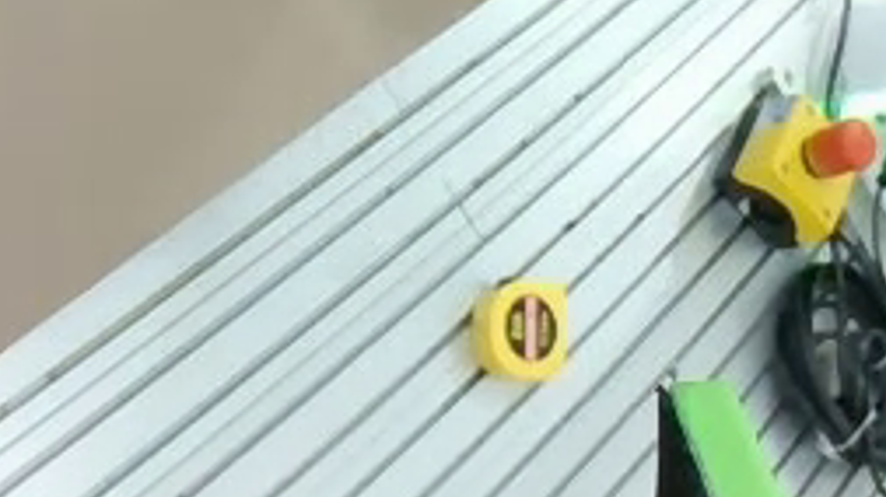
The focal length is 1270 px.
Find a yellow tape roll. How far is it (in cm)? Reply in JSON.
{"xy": [523, 330], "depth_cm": 73.5}
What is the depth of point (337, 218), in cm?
71.4
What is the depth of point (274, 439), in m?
0.66
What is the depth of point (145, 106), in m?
0.52
